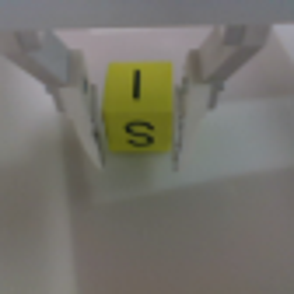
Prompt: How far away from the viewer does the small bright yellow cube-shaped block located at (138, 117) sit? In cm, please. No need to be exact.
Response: 17 centimetres.

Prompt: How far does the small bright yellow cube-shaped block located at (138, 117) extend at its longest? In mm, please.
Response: 44 millimetres.

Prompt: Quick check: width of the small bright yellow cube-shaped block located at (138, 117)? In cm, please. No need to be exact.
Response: 3 centimetres.

